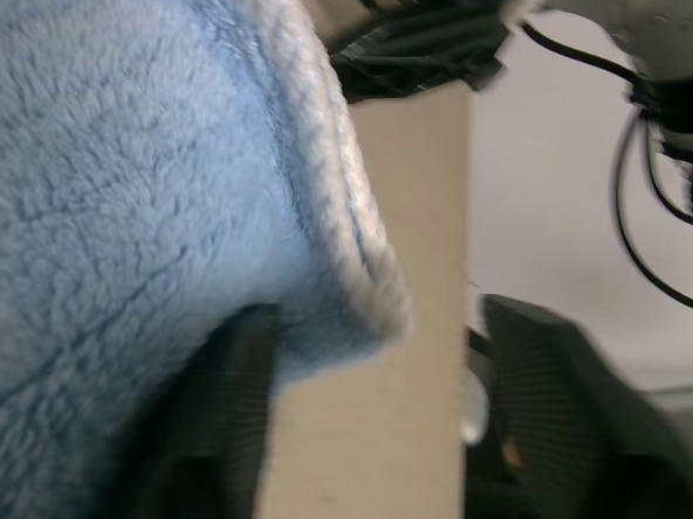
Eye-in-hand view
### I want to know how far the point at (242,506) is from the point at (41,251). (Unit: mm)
47 mm

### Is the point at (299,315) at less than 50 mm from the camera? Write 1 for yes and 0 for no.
0

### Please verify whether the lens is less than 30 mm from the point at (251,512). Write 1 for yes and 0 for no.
0

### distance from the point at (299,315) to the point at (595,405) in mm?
54 mm

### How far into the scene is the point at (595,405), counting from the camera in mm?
64 mm

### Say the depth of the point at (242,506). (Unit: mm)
67 mm

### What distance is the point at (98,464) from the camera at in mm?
60 mm

